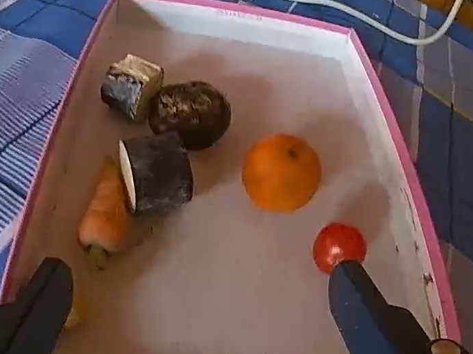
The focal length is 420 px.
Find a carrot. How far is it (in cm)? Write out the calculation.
Location: (102, 230)
Opposite edges: (87, 206), (128, 222)
Size in the image = √((128 − 87)² + (222 − 206)²) = 44 px
True size ≈ 1.9 cm
Distance from the camera = focal length × true size / size in the image = 420 × 1.9 / 44 = 18.1 cm
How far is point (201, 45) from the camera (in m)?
0.30
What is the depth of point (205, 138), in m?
0.22
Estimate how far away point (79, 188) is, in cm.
20.2
